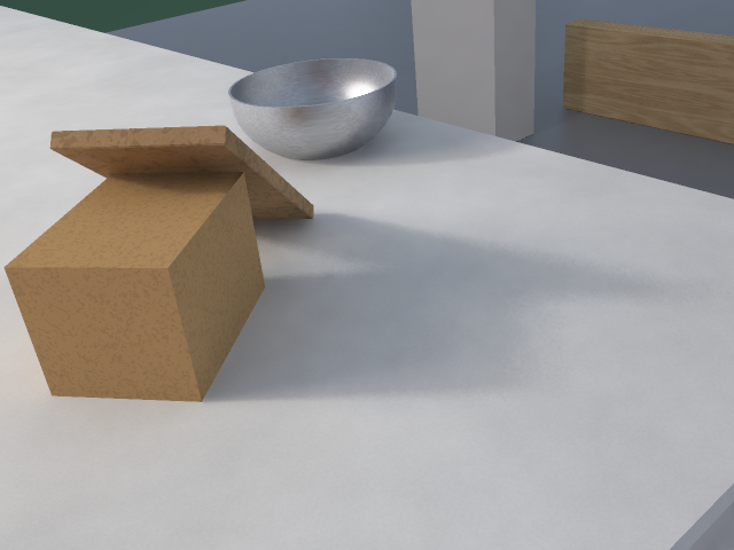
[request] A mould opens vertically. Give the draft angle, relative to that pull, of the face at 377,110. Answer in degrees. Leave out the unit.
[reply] 10
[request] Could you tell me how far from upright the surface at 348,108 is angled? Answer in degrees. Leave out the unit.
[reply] 2
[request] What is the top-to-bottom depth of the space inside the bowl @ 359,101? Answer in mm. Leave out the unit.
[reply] 26
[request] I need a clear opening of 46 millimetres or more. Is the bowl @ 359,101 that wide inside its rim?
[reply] yep
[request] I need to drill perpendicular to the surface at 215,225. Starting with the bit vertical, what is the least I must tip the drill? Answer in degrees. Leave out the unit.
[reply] 90
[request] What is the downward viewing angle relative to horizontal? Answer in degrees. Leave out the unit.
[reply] 30
